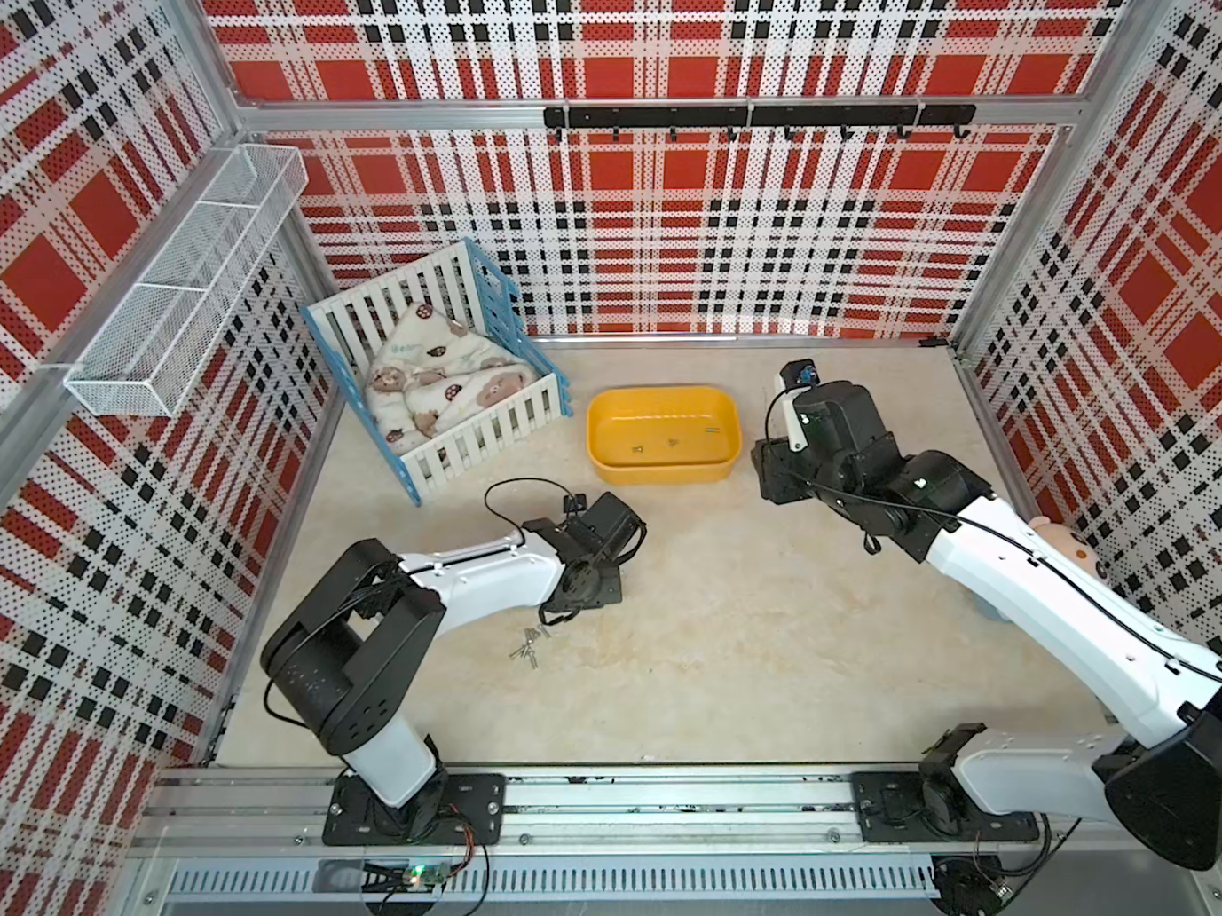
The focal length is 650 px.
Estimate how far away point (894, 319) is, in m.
1.25
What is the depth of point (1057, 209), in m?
1.01
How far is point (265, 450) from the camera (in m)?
1.02
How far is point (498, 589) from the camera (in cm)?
56.2
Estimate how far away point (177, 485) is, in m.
0.81
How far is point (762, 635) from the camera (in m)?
0.88
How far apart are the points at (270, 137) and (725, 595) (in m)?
0.94
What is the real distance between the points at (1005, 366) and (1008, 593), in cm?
80.7
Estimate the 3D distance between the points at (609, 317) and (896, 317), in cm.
55.2
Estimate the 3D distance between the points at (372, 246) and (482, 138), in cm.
30.3
